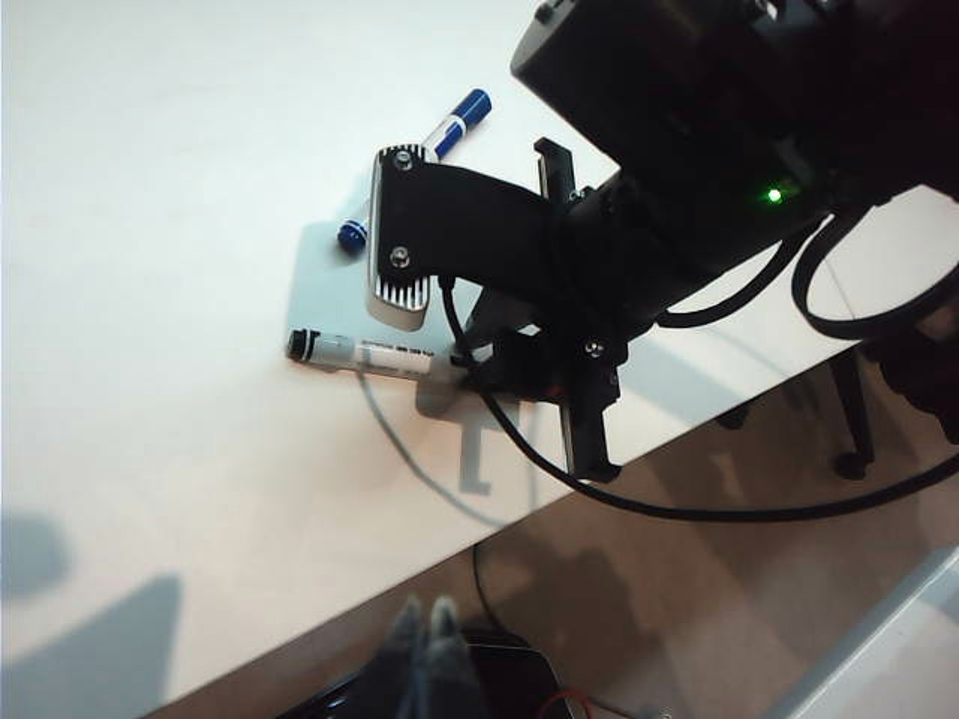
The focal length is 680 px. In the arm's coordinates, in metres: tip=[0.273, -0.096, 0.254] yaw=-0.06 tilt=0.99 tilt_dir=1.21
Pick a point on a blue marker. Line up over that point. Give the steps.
Blue marker: at (474, 108)
Spot straight below the gripper: (237, 650)
Gap right in the picture ~ 0.083 m
Gap up in the picture ~ 0.307 m
Picture right, in the arm's axes = (cos(yaw), sin(yaw)) = (cos(-0.06), sin(-0.06)) = (0.998, -0.060)
Picture up, in the arm's axes = (-sin(yaw), cos(yaw)) = (0.060, 0.998)
Move = gap right * picture right + gap up * picture up = 0.083 * (0.998, -0.060) + 0.307 * (0.060, 0.998) = (0.101, 0.301) m
Goal = tip + move = (0.273, -0.096) + (0.101, 0.301) = (0.374, 0.205) m
Distance to move = sqrt(0.101**2 + 0.301**2) = 0.317 m
Lined up already (within 0.02 m)? 0.317 >= 0.02, so no
